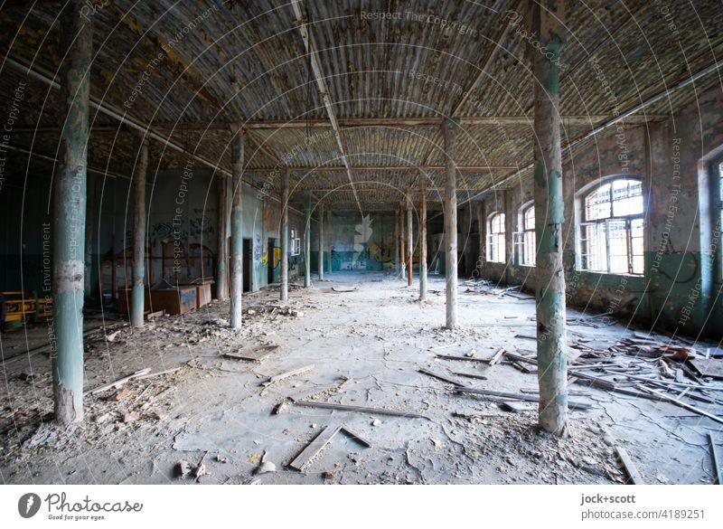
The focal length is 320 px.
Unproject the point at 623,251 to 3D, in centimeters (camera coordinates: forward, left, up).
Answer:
(962, -793, 38)

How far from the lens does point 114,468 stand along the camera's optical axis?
9.93 ft

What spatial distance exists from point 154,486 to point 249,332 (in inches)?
242

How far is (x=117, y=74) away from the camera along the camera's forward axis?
671 centimetres

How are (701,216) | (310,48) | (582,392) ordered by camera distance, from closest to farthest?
(582,392) → (310,48) → (701,216)

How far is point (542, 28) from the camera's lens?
11.0 feet

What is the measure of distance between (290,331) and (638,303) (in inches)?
376

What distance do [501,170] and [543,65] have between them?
11.4 m

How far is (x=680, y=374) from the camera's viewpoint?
5.06 meters

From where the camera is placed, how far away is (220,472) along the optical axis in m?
2.94

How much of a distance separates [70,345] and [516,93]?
8.82 metres

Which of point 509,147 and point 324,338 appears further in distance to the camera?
point 509,147

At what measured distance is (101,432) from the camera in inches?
142

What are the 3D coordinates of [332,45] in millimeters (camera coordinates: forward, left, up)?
(5750, 532, 3964)

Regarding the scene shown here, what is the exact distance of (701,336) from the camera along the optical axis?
7.04 m

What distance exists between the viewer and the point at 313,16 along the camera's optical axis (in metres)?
5.16

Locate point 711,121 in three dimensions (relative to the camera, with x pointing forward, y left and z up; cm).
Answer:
(668, -737, 301)

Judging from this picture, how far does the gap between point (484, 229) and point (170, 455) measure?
875 inches

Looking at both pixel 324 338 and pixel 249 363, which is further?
pixel 324 338

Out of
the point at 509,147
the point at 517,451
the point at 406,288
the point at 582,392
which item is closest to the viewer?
the point at 517,451

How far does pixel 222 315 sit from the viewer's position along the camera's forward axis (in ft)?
34.4

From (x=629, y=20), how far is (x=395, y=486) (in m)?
7.27

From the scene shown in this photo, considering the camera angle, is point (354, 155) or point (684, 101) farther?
point (354, 155)
